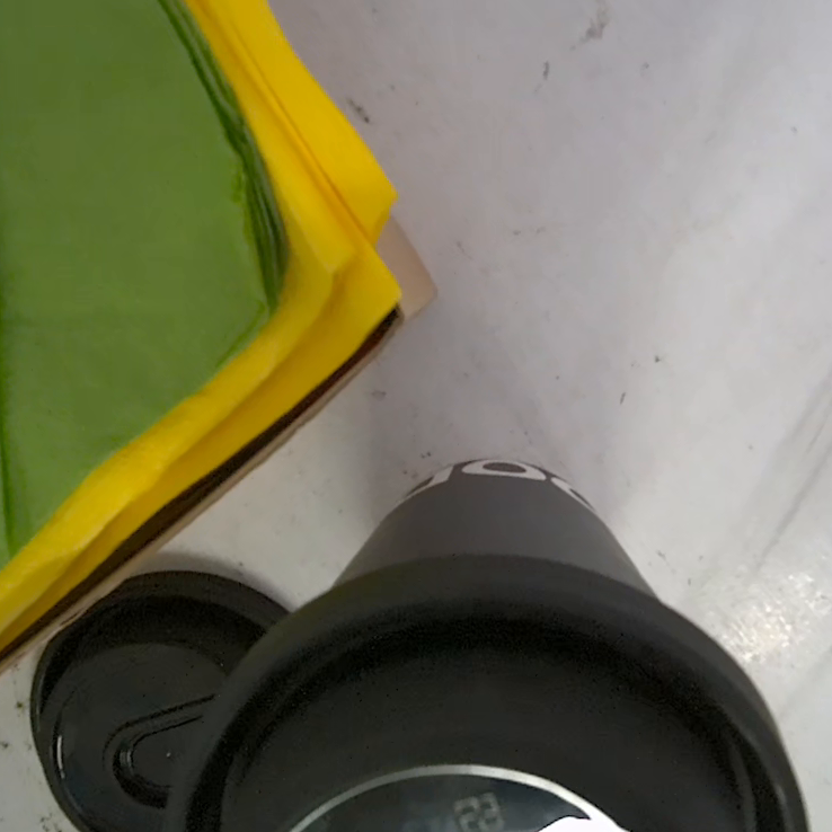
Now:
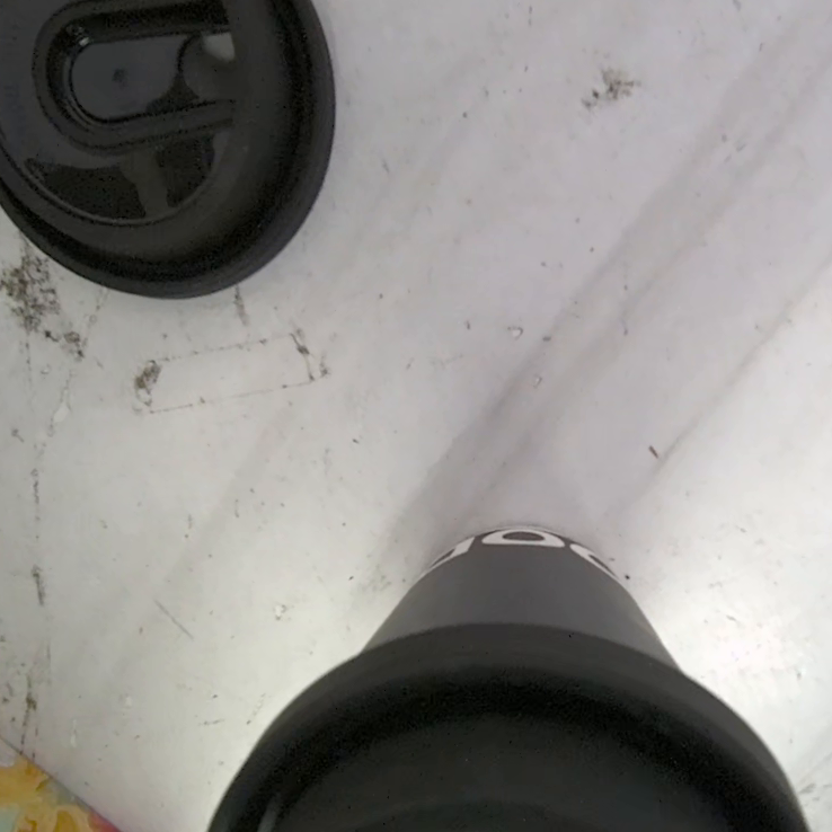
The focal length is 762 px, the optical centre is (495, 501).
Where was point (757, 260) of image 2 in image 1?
hidden
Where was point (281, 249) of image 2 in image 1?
hidden
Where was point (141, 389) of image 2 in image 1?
out of view
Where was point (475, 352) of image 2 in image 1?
out of view
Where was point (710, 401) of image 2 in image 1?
out of view
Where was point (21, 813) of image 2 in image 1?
out of view
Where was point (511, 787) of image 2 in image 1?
on the gripper
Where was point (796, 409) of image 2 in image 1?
hidden
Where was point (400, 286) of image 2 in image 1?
hidden
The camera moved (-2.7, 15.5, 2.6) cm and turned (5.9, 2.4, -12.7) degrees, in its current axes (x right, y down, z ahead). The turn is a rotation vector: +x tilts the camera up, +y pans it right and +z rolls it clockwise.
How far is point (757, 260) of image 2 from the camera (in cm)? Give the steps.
In image 1: hidden, so can't triangulate
Depth ≈ 19.3 cm
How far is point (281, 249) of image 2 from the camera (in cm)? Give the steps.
In image 1: hidden, so can't triangulate
Depth ≈ 19.4 cm
